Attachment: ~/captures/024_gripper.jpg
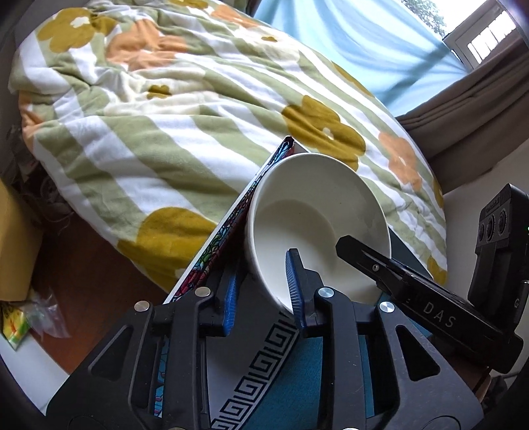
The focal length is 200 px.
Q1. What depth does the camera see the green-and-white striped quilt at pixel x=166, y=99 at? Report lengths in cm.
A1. ~39.5 cm

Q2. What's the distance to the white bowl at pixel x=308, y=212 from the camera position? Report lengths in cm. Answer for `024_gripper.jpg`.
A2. ~16.9 cm

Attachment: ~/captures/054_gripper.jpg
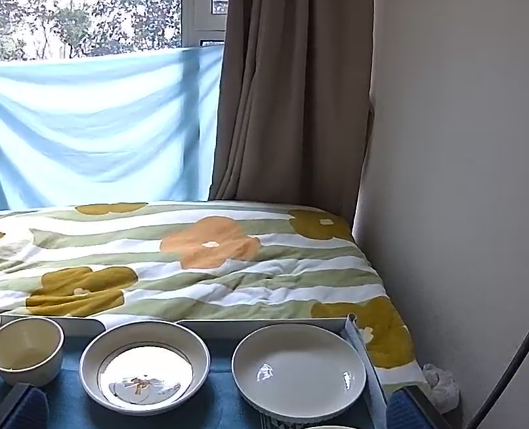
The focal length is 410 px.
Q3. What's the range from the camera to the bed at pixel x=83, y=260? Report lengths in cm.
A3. ~113.9 cm

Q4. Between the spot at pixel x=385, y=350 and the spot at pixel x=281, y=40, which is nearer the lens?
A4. the spot at pixel x=385, y=350

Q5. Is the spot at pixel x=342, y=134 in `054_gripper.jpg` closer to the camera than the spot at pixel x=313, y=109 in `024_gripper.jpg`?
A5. nope

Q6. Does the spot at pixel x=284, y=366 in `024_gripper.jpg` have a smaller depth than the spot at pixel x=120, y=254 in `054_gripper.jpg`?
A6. yep

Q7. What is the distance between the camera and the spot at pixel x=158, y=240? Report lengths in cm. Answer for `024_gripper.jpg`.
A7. ~33.7 cm

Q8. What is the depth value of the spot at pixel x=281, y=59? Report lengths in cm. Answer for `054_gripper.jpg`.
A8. ~154.6 cm

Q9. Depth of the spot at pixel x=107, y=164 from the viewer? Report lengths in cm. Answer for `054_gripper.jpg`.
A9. ~174.5 cm

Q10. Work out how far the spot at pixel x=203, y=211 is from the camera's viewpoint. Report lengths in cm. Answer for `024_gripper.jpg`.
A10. ~37.7 cm

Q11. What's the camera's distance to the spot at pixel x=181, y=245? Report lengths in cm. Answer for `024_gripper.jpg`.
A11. ~35.1 cm

